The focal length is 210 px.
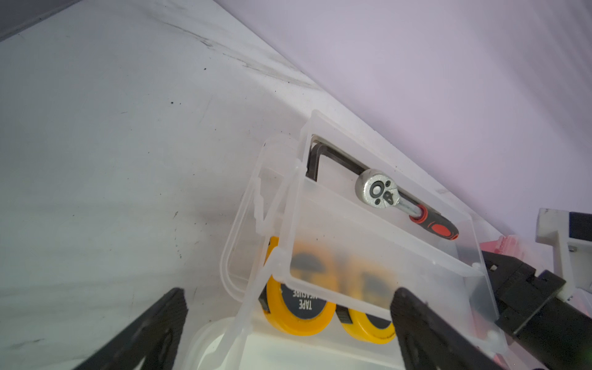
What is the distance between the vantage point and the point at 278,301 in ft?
0.499

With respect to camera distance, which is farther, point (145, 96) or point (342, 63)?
point (342, 63)

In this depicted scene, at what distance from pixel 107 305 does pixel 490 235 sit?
29.66 inches

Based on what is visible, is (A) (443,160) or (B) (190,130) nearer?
(B) (190,130)

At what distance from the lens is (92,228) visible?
0.175 metres

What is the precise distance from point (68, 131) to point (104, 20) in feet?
0.469

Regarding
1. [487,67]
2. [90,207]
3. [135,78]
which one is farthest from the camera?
[487,67]

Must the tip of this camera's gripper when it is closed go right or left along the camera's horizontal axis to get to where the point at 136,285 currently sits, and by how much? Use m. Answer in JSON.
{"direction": "left", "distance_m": 0.133}

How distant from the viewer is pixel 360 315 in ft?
0.537

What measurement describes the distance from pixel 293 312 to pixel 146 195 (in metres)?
0.169

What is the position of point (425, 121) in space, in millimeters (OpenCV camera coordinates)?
(267, -113, 414)

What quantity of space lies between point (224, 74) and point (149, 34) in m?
0.096

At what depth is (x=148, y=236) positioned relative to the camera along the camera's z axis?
0.191m

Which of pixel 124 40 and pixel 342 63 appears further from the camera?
pixel 342 63

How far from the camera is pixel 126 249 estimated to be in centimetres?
18.0

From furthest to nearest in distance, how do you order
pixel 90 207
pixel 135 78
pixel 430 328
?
pixel 135 78
pixel 90 207
pixel 430 328

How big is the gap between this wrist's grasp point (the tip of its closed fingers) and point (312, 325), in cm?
8.0

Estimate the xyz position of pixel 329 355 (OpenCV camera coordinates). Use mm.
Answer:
(41, 182, 233)

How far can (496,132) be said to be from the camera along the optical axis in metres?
0.391

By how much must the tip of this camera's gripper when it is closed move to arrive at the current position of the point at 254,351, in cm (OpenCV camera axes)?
(-3.7, 10.3, 10.5)

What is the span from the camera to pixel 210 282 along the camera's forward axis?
20.2cm

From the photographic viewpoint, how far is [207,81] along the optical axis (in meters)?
0.279

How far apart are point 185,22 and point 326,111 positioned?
0.252m

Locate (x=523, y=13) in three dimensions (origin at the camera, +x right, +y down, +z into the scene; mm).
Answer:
(304, -208, 271)

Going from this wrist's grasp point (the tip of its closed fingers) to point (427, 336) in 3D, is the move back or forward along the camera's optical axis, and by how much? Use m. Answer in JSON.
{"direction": "back", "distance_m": 0.023}

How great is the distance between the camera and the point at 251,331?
0.203 m

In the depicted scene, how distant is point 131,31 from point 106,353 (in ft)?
1.061
